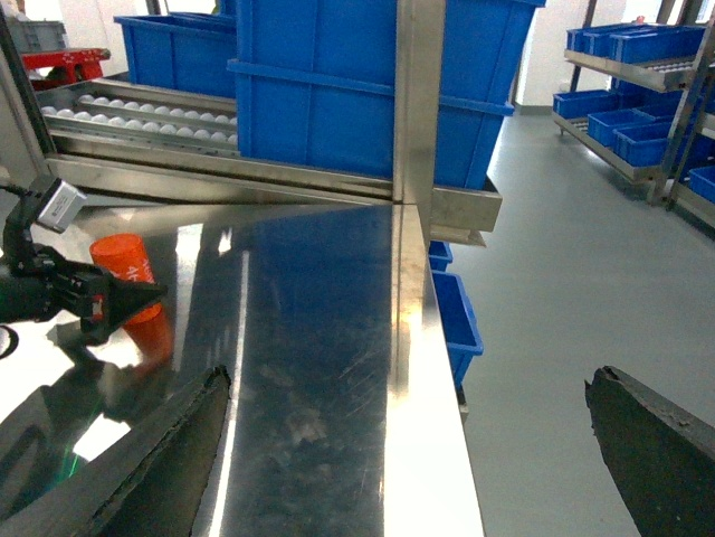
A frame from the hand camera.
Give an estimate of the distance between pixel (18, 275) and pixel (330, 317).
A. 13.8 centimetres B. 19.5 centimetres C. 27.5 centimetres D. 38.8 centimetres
C
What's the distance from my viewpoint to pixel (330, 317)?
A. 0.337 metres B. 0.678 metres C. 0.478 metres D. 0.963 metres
C
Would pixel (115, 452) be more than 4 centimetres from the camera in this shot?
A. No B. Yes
B
